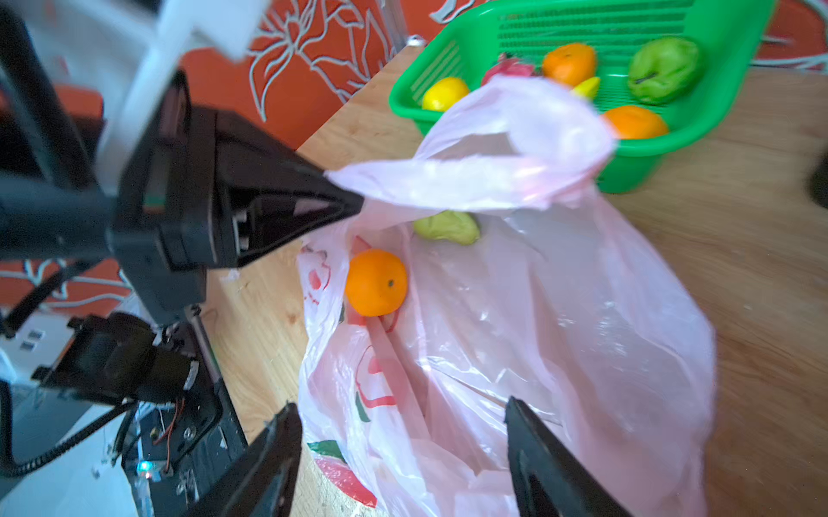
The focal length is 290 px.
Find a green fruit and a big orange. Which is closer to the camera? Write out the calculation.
Green fruit: at (665, 67), depth: about 32.7 cm
Big orange: at (636, 124), depth: about 28.3 cm
Compare the depths: 28.3 < 32.7
Closer to the camera: big orange
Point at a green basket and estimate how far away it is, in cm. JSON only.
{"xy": [524, 27], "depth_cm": 45.7}
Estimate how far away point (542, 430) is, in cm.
7.6
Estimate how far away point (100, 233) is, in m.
0.114
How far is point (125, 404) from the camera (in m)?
0.359
